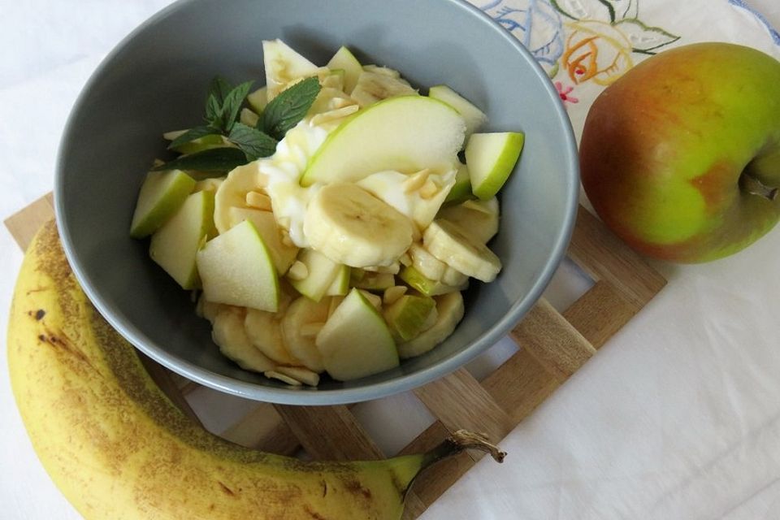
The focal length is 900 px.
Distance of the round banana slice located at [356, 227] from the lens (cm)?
Roughly 25.5cm.
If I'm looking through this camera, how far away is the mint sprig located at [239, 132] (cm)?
Roughly 28.3cm.
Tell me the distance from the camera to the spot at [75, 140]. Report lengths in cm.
Roughly 26.5cm.
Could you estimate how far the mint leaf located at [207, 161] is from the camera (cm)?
Roughly 28.6cm.
